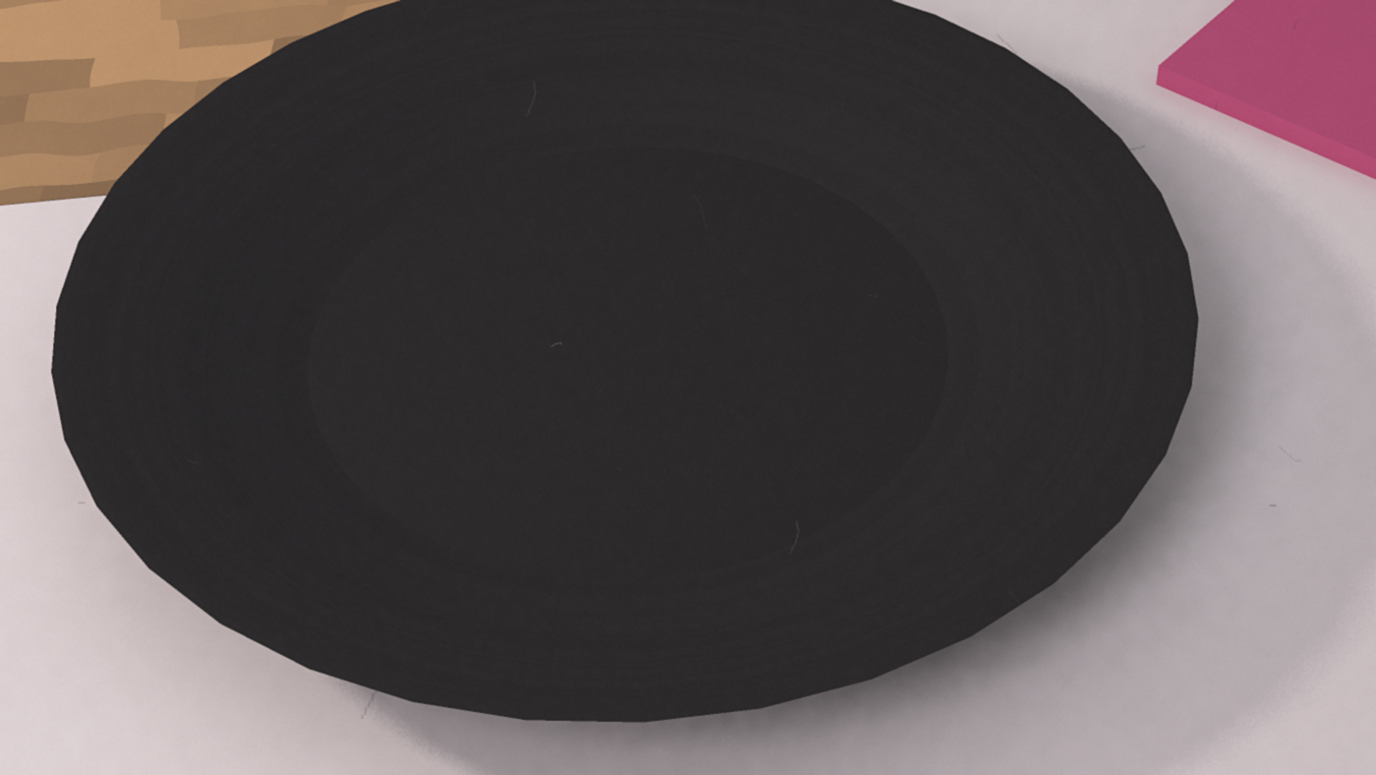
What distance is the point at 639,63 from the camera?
0.67m

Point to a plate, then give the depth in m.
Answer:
[624,349], 0.602 m

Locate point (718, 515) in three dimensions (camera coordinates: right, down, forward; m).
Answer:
(0.007, 0.029, 0.560)

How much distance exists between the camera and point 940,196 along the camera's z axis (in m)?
0.64

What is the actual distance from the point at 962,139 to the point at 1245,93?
0.09 m

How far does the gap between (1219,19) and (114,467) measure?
0.34 metres

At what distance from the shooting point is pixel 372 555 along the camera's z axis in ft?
1.80

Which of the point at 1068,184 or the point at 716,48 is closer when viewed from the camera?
the point at 1068,184

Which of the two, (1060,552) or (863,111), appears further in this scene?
(863,111)

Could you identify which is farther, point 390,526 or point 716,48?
point 716,48

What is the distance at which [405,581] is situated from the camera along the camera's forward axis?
541 millimetres

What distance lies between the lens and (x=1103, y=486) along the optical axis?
539mm

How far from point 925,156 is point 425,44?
140 mm

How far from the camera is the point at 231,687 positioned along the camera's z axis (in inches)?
20.94

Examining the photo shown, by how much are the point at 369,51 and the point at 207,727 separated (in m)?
0.22

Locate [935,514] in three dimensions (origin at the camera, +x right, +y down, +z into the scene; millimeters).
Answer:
(55, 28, 552)

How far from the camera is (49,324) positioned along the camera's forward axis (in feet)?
2.03

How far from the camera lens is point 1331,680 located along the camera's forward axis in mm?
527
